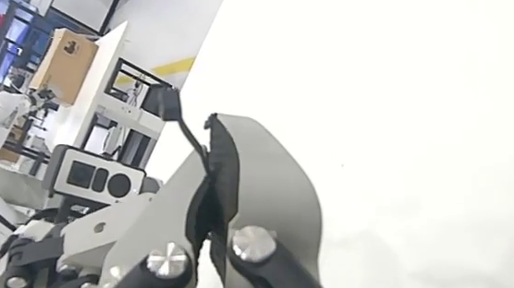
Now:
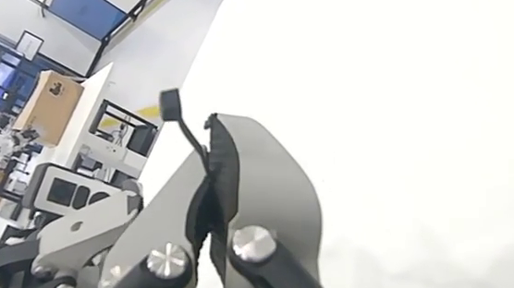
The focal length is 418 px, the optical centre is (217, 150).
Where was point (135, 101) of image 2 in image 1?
[150, 59]
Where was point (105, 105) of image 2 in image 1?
[120, 64]
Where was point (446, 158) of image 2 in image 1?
[471, 146]
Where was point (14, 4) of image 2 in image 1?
out of view
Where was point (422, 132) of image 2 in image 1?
[449, 117]
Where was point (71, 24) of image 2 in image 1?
out of view
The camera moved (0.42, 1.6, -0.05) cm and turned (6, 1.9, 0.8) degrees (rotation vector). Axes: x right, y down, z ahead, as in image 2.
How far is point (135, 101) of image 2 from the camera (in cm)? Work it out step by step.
Same point in image 1: (150, 59)
Lens distortion: small
With the camera's turn undone = (150, 59) rotated by (-6, -1.9, -0.8) degrees = (136, 105)
Shift in y = 105 - 101 = 4 px, too small to triangulate
Depth ≈ 311.2 cm
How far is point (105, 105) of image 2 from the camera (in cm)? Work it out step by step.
Same point in image 1: (120, 64)
Lens distortion: small
With the camera's turn undone = (120, 64) rotated by (-6, -1.9, -0.8) degrees = (106, 110)
Shift in y = 110 - 105 = 5 px, too small to triangulate
Depth ≈ 243.2 cm
